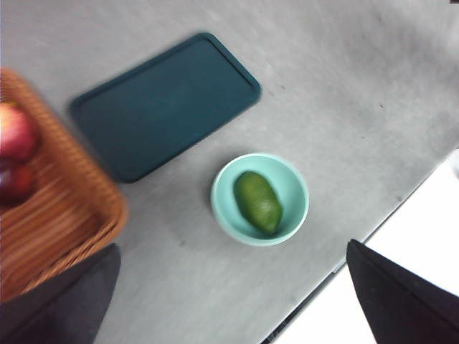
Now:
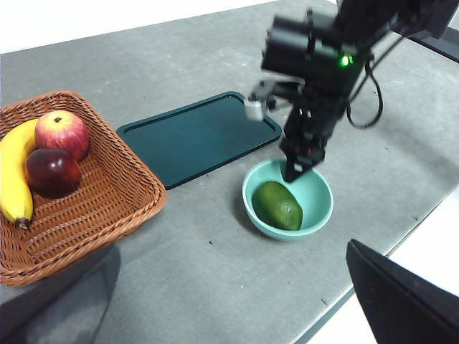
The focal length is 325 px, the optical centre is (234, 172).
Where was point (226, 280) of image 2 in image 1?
[199, 285]
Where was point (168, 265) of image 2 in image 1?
[139, 273]
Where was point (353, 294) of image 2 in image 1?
[323, 289]
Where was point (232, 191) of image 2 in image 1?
[203, 180]
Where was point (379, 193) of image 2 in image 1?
[364, 169]
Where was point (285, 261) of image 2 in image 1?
[258, 259]
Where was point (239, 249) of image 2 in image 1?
[212, 249]
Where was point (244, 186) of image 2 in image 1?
[214, 189]
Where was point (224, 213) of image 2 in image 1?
[196, 207]
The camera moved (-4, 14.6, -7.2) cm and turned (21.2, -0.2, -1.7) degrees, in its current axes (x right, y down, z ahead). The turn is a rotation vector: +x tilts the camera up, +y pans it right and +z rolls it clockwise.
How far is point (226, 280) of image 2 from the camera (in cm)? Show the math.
Same point in image 1: (199, 285)
Lens distortion: small
Without the rotation = (199, 285) rotated by (-21.2, 0.2, 1.7) degrees = (186, 447)
Disparity in y = 447 - 280 = 167 px
Pixels from centre = 447 - 172 = 275 px
Depth = (focal length × move down - pixels from centre × move ahead) / disparity = (325 × 14.6 - 275 × (-7.2)) / 167 = (4745 - (-1980)) / 167 = 6725 / 167 = 40.3 cm
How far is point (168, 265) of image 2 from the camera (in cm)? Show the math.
Same point in image 1: (139, 273)
Lens distortion: small
Without the rotation = (139, 273) rotated by (-21.2, 0.2, 1.7) degrees = (114, 426)
Disparity in y = 426 - 265 = 161 px
Pixels from centre = 426 - 172 = 254 px
Depth = (focal length × move down - pixels from centre × move ahead) / disparity = (325 × 14.6 - 254 × (-7.2)) / 161 = (4745 - (-1828.8)) / 161 = 6573.8 / 161 = 40.8 cm
